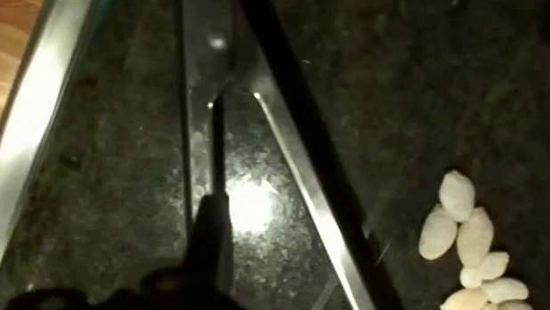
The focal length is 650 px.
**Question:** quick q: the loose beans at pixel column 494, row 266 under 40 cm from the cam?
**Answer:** yes

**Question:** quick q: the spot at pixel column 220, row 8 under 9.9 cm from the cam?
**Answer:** no

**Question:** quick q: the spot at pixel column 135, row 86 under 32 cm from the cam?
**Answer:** yes

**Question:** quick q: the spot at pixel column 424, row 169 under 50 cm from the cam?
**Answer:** yes

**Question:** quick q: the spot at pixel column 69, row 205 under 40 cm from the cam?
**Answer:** yes

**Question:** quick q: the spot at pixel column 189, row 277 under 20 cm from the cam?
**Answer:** yes

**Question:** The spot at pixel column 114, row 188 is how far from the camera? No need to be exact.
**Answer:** Close to 23 cm.

